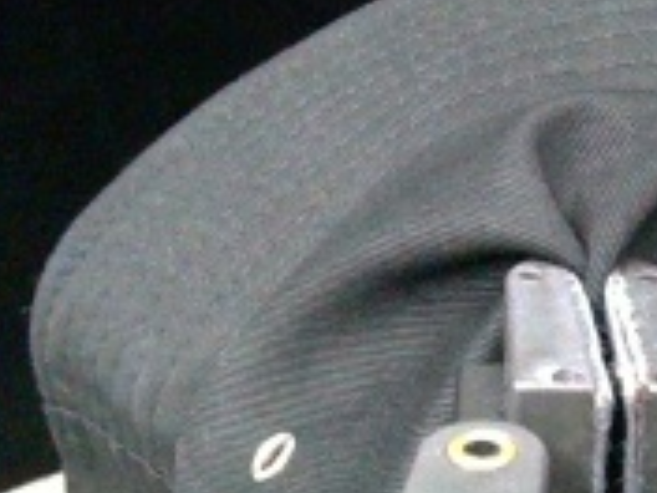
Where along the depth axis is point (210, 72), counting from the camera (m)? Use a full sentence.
Along the camera's viewing axis, point (210, 72) is 1.066m out.
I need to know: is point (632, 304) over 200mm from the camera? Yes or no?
No.
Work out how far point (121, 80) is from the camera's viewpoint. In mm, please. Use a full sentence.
Seen from the camera, point (121, 80) lies at a depth of 1045mm.
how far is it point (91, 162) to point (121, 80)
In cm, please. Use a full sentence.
The distance of point (91, 162) from point (121, 80) is about 11.5cm.
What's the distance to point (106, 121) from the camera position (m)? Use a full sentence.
Relative to the camera, point (106, 121) sits at a depth of 1.068m.
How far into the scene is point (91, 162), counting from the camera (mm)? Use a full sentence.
Point (91, 162) sits 1092mm from the camera.
